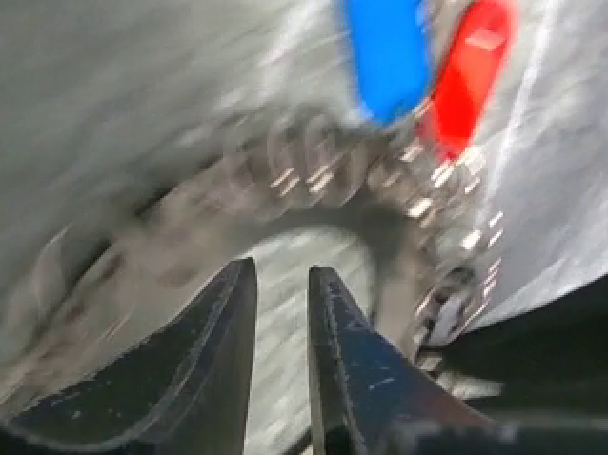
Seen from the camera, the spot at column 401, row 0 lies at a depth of 173 millimeters.
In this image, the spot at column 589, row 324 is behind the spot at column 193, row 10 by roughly 91 millimeters.
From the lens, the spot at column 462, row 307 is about 259 millimeters away.
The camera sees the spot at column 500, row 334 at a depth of 247 millimeters.
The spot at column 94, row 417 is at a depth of 73 millimeters.
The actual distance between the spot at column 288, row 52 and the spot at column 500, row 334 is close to 132 millimeters.
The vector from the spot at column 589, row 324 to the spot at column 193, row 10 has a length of 160 millimeters.
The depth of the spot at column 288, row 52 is 162 millimeters.
